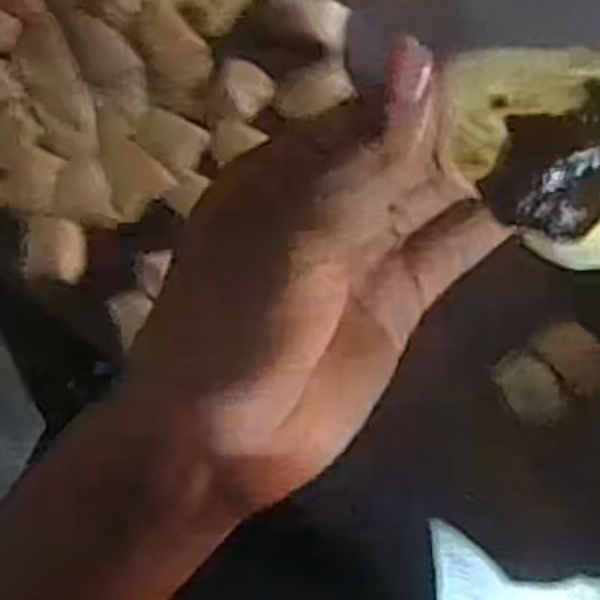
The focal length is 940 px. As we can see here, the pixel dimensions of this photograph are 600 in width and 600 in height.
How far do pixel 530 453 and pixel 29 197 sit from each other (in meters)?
0.434

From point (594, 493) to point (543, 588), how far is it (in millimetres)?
183

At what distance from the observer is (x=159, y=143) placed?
1.761ft

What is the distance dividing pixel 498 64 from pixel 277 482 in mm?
127

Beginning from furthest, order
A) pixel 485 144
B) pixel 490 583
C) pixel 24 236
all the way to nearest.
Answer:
1. pixel 490 583
2. pixel 24 236
3. pixel 485 144

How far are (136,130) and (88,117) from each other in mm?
29

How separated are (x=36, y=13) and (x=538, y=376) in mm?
356

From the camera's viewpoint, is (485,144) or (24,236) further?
(24,236)

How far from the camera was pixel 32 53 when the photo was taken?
20.51 inches

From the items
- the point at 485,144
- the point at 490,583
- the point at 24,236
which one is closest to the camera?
the point at 485,144

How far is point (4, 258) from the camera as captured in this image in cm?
52.7

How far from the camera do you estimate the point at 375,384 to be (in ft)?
0.938

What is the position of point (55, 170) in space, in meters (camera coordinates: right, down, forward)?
(-0.141, -0.075, 0.527)

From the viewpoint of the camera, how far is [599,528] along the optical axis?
744 millimetres

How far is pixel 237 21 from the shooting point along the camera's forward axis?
0.546 meters

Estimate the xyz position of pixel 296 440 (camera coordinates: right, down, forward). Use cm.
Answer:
(-0.2, 3.9, 26.4)

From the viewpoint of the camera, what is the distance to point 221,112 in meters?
0.546

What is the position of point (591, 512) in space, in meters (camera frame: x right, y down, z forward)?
(0.218, 0.160, 0.744)

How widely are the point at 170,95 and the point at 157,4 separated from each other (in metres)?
0.052

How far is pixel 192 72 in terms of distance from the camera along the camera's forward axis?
0.540 metres

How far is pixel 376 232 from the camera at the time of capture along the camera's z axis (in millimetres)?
291
